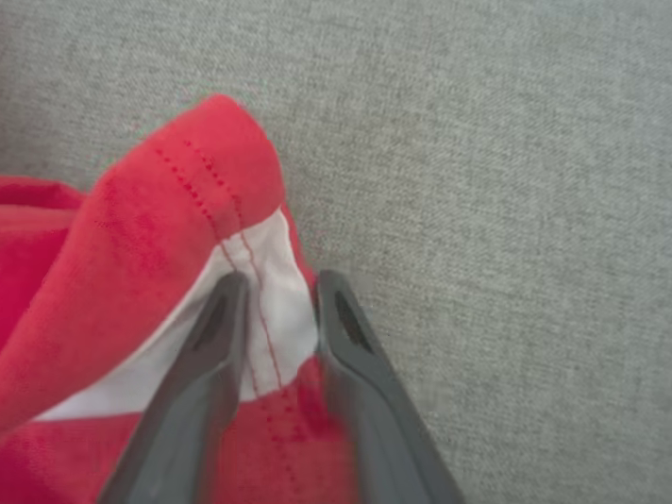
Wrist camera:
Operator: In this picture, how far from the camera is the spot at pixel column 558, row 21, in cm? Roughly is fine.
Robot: 13 centimeters
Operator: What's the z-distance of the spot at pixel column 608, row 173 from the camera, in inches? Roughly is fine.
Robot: 5 inches
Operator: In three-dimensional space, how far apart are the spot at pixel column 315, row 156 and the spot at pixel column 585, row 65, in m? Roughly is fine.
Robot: 0.08 meters
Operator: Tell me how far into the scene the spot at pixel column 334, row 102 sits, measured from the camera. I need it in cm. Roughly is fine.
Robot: 12 centimeters
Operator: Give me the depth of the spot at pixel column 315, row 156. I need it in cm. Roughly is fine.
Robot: 12 centimeters
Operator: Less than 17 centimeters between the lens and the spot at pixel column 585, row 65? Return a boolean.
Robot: true
